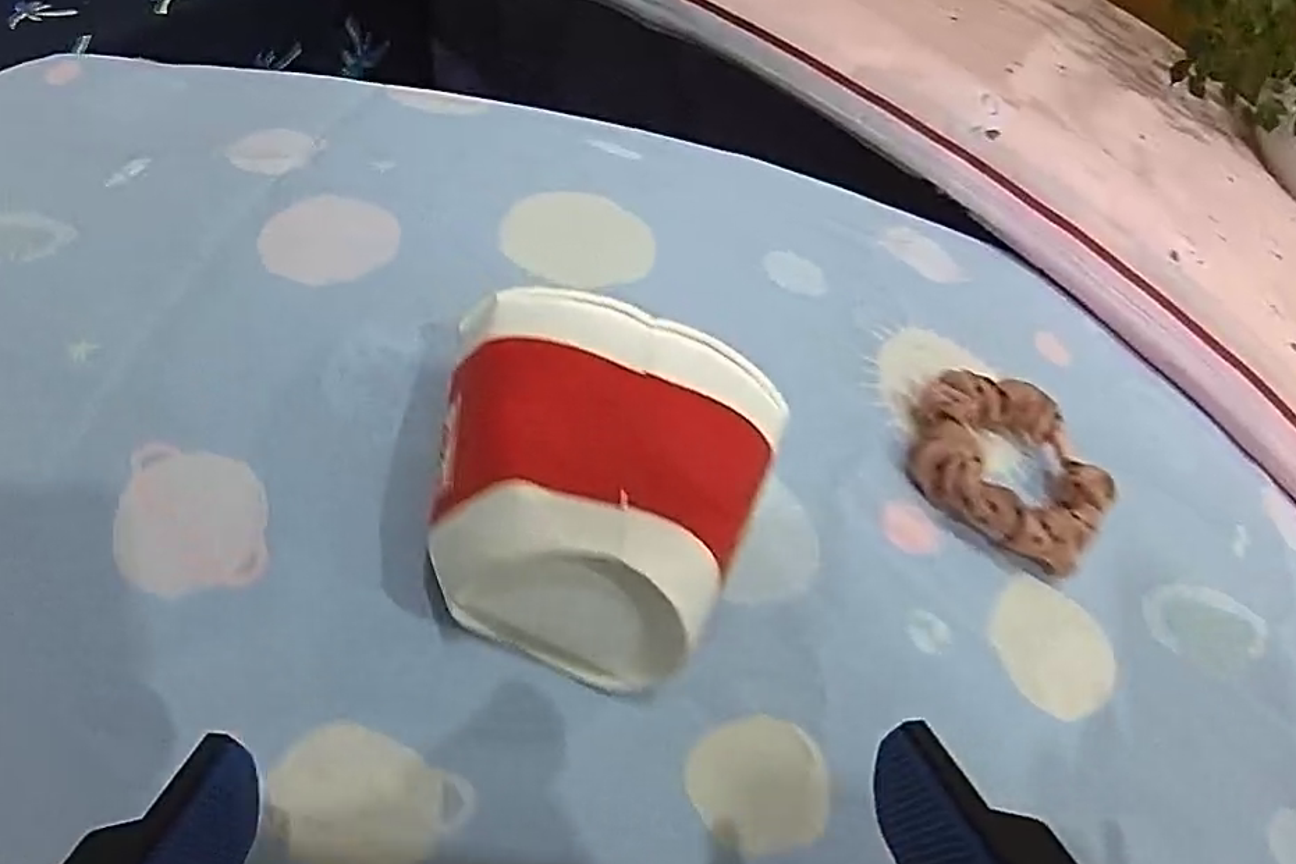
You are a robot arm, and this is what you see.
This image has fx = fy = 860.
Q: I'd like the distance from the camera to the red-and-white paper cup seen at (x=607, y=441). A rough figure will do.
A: ~0.18 m
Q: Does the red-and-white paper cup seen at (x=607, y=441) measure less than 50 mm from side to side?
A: No
